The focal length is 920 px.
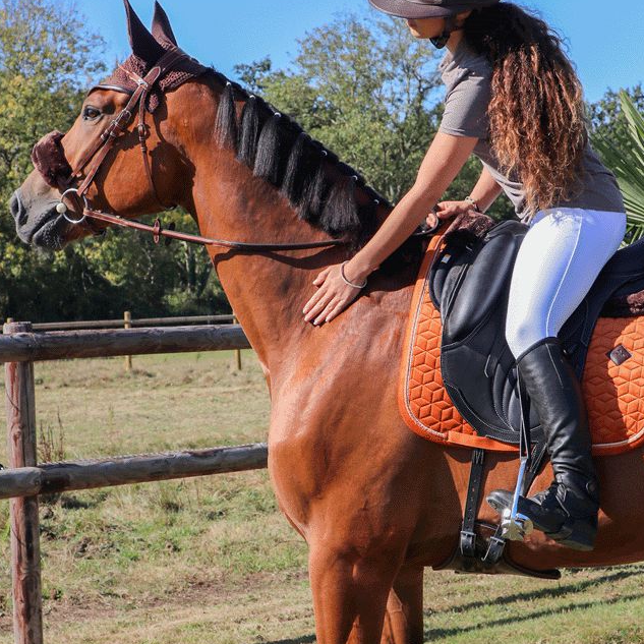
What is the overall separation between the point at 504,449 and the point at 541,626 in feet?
10.6

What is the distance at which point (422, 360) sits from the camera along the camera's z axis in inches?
110

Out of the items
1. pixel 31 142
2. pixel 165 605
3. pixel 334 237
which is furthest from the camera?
pixel 31 142

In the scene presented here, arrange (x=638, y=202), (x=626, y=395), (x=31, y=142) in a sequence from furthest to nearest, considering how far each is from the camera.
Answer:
(x=31, y=142) → (x=638, y=202) → (x=626, y=395)

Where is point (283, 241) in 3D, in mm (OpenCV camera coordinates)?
(-133, -275, 3153)

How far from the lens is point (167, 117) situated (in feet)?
10.5

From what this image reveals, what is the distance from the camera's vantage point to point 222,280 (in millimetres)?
3267

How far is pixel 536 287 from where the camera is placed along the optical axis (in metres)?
2.69

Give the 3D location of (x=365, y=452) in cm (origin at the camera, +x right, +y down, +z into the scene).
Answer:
(13, 40, 279)

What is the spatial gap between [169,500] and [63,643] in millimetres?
2817

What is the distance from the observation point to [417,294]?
9.55 ft

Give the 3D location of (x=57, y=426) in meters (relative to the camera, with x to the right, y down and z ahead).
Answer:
(-3.42, 1.36, 11.83)

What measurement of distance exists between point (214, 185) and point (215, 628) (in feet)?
11.0

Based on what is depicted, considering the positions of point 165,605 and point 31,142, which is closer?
point 165,605

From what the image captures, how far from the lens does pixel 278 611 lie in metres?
5.90

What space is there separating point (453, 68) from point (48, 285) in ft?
122

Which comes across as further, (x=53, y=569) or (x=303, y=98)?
(x=303, y=98)

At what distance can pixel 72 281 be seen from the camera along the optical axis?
39.2 metres

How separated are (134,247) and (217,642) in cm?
3510

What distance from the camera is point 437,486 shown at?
9.19ft

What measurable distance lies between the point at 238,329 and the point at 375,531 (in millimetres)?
3139

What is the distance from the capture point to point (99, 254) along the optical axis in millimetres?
35410

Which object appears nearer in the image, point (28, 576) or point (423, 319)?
point (423, 319)
